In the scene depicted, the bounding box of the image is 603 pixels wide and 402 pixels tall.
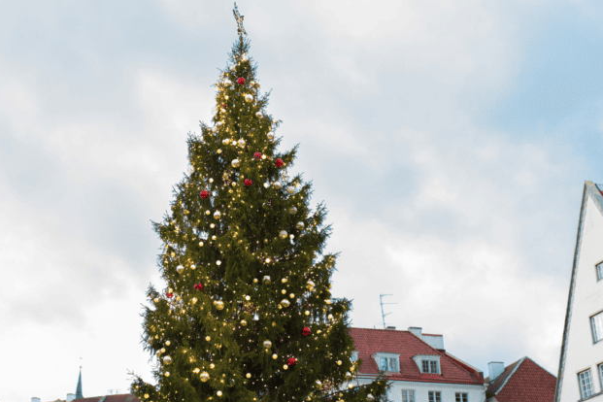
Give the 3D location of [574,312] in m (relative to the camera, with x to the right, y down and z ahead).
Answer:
(13.20, 5.42, 39.20)

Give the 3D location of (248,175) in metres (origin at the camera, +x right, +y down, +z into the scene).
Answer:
(-0.98, -0.47, 14.49)

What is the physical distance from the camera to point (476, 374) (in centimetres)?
4993

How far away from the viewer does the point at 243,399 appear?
481 inches

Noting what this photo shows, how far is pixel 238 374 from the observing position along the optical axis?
40.5 feet

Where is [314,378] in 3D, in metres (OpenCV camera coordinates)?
(0.21, 2.94, 13.10)

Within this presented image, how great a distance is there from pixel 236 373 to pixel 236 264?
82.6 inches

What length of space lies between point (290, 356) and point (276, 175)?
12.4 ft

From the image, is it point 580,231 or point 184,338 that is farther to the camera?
point 580,231

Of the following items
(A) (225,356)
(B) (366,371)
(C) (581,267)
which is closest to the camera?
(A) (225,356)

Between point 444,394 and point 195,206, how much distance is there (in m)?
35.5

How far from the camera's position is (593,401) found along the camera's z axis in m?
37.1

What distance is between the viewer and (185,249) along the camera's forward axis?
48.0 feet

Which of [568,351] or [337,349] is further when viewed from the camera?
[568,351]

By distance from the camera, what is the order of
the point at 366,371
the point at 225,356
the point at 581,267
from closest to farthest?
the point at 225,356
the point at 581,267
the point at 366,371

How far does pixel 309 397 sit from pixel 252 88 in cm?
662

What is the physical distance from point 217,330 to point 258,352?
787 millimetres

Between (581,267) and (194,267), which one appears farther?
(581,267)

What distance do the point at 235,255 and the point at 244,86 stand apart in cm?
416

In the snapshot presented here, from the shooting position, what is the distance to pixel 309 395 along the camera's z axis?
42.5ft

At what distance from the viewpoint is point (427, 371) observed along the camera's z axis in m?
47.9

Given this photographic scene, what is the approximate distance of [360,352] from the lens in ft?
155

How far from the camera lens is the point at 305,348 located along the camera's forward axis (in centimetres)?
1337
